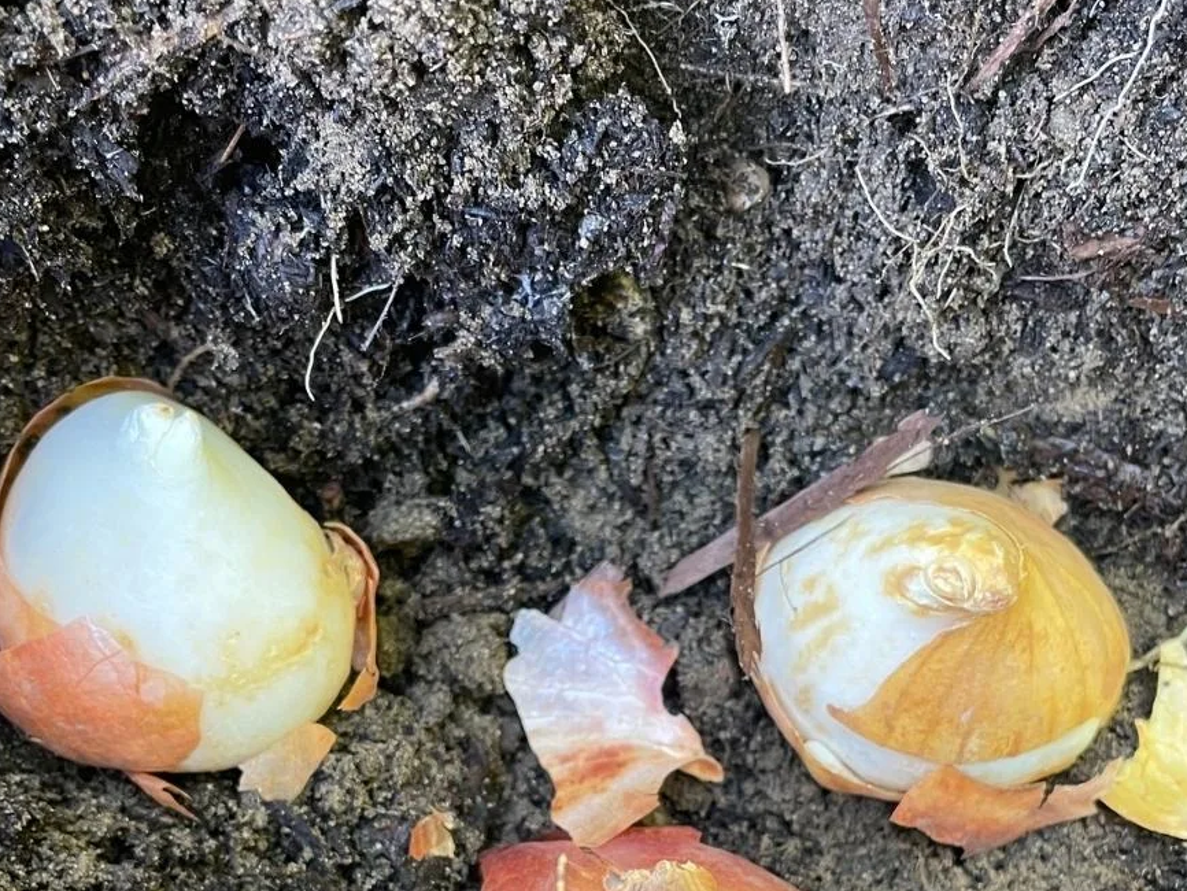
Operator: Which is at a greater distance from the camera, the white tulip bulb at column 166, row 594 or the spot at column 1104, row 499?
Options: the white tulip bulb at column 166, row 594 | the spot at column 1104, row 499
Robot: the spot at column 1104, row 499
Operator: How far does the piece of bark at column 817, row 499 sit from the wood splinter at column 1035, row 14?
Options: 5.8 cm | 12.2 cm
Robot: 5.8 cm
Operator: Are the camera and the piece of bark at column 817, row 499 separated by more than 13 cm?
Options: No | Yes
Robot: Yes
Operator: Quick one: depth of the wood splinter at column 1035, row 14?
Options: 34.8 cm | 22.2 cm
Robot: 22.2 cm
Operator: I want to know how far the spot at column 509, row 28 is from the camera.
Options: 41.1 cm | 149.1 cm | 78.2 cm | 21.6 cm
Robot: 21.6 cm
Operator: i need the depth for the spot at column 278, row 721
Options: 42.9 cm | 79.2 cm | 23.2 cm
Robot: 23.2 cm
